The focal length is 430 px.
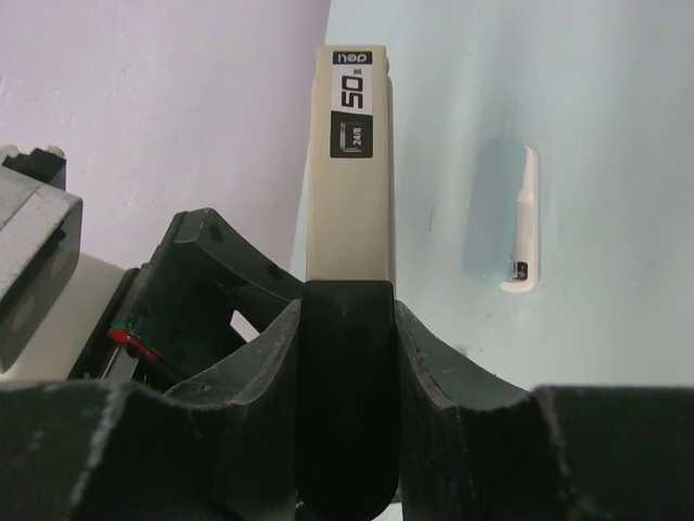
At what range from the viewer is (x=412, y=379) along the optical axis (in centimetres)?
8.9

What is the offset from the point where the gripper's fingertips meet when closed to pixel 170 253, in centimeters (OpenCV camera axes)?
(-6.6, -1.8, 0.8)

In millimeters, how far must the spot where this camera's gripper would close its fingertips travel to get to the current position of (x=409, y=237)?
263

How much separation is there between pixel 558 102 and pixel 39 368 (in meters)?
0.329

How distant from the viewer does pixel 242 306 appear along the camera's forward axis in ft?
0.586

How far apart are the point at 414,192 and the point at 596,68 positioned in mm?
175

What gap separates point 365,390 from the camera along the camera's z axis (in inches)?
4.13

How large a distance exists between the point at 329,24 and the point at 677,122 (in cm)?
46.6

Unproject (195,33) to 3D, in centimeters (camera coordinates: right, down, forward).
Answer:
(-18.8, -27.3, 51.6)

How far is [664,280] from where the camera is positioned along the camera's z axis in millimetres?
234

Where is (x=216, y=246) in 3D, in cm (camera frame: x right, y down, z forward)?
(-5.1, -0.4, 16.1)

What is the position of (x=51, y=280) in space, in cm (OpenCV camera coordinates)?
(-8.1, 0.7, 11.4)

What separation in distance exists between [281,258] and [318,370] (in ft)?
1.720

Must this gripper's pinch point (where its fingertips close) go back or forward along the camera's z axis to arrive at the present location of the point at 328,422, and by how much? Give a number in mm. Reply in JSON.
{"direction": "back", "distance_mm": 47}

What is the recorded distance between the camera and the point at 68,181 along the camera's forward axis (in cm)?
46.5

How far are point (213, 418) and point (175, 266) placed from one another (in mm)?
118

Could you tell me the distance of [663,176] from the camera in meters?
0.239

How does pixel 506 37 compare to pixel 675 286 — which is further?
pixel 506 37

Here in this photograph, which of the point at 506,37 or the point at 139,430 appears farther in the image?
the point at 506,37

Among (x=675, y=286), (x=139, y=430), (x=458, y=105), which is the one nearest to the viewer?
(x=139, y=430)

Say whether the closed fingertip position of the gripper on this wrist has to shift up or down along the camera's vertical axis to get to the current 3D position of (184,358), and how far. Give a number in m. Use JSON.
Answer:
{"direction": "down", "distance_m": 0.020}

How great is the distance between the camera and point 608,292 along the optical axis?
25.7 cm

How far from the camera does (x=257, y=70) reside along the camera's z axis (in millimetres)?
565

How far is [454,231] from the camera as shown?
360 millimetres

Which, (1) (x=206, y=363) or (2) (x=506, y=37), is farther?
(2) (x=506, y=37)

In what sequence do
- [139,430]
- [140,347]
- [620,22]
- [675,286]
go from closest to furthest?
[139,430] → [140,347] → [675,286] → [620,22]

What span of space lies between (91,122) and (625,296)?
0.533m
